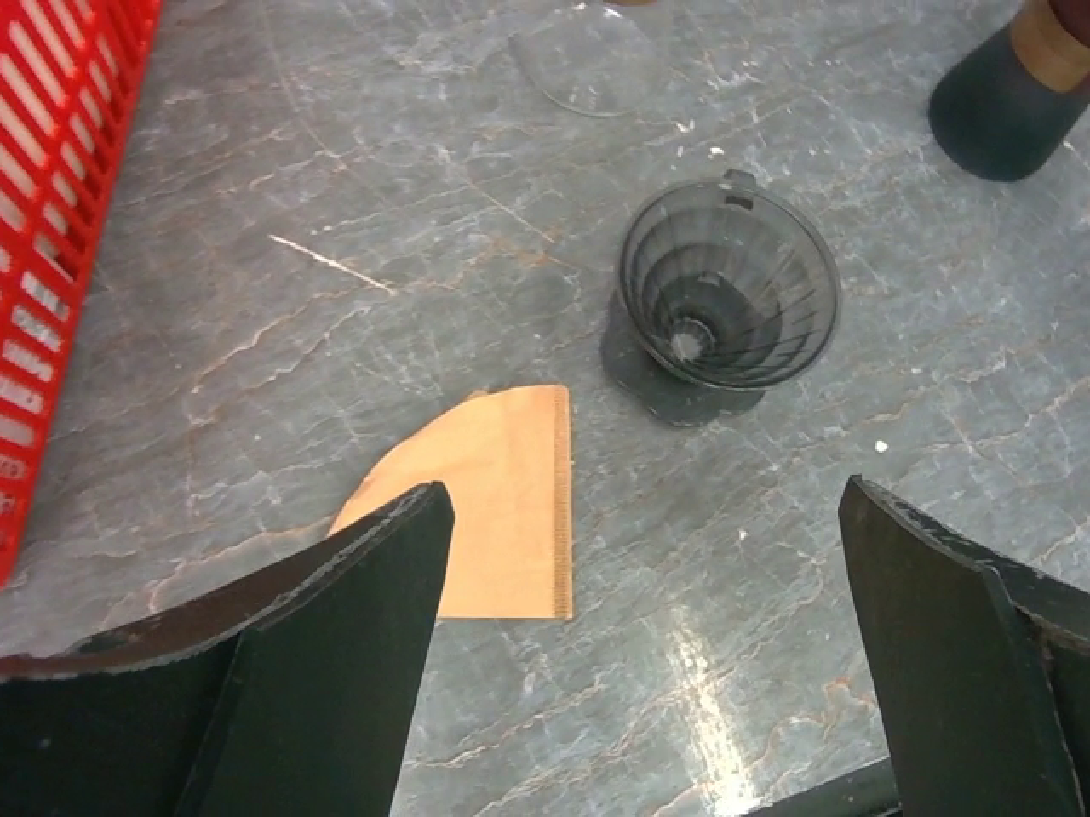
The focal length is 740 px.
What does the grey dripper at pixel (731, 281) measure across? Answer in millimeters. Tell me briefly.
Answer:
I'd say 123 mm.
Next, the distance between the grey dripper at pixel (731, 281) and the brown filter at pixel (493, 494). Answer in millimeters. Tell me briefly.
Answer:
Around 161 mm.
